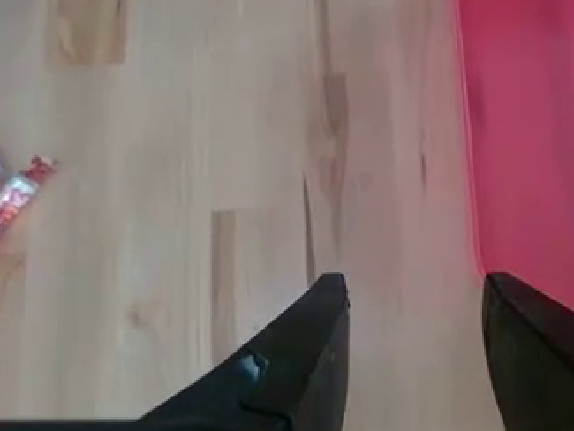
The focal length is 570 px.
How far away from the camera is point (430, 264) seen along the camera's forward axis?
0.817 feet

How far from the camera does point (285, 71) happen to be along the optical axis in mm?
284

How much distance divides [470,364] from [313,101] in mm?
141

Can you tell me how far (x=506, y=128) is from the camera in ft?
0.84

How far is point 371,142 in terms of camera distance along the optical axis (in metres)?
0.27

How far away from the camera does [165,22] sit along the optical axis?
30.3cm

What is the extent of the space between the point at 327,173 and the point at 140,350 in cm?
11.4

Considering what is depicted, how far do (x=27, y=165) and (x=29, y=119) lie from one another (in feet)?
0.08

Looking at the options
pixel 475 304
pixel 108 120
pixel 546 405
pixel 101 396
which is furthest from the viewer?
pixel 108 120

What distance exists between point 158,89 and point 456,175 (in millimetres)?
152

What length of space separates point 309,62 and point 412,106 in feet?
0.18

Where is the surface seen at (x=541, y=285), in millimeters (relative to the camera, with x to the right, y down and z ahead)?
(111, 31, 237)

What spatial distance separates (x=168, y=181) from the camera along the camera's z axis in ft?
0.93

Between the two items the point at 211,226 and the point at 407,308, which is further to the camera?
the point at 211,226

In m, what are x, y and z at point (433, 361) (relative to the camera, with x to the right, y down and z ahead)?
(0.063, 0.062, 0.240)

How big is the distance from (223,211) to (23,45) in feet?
0.46

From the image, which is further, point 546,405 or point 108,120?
point 108,120

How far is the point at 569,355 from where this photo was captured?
0.07 m

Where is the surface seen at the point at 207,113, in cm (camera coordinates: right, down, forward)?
(-3.7, -4.9, 28.6)

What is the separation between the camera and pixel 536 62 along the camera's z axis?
0.26 metres

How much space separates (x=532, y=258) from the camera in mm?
240

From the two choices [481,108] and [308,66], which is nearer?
[481,108]

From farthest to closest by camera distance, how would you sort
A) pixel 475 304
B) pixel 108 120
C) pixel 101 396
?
1. pixel 108 120
2. pixel 101 396
3. pixel 475 304
